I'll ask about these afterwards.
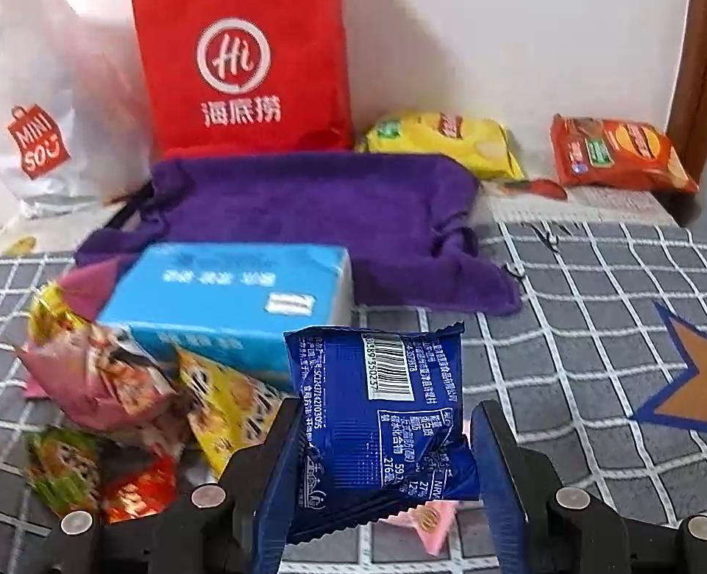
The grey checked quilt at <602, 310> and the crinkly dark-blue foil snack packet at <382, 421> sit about 10.7 inches from each other.
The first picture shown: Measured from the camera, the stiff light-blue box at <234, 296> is 10.3 inches away.
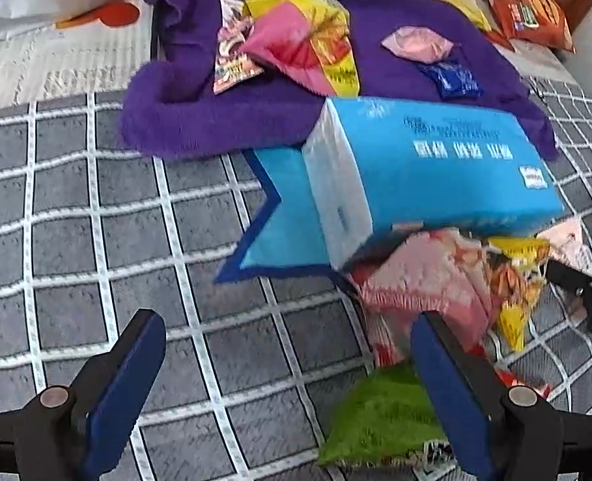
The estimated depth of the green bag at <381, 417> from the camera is 6.3 inches.
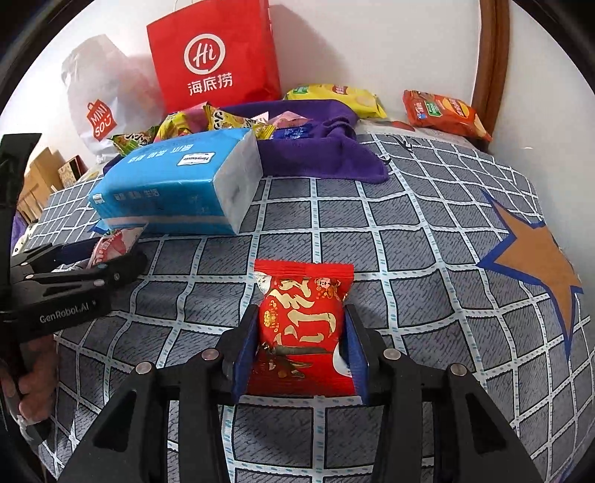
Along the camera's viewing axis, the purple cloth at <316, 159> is 7.9 inches out.
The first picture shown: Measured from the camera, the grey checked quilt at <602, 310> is 12.2 inches away.
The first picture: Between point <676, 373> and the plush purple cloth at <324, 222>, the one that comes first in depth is point <676, 373>.
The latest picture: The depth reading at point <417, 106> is 13.0 inches.
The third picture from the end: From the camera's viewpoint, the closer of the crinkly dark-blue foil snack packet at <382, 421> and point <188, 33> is the crinkly dark-blue foil snack packet at <382, 421>.
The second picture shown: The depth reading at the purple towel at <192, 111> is 8.3 inches.
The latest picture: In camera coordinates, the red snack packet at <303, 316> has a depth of 4.0 inches.
